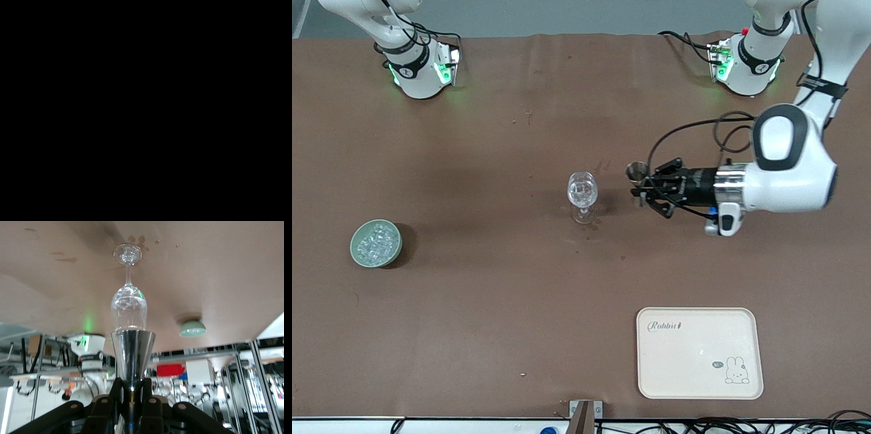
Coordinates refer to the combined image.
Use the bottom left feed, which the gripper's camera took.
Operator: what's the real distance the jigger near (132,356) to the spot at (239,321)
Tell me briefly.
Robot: 0.949 m
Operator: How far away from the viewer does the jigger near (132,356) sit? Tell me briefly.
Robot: It's roughly 0.140 m from the lens.
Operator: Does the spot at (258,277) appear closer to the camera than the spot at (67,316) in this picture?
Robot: yes
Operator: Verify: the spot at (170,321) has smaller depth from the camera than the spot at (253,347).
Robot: yes
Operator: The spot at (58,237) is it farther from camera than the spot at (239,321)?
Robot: no
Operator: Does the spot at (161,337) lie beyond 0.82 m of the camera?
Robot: yes
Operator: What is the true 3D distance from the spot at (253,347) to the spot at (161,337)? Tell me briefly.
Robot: Around 0.792 m, point to point.
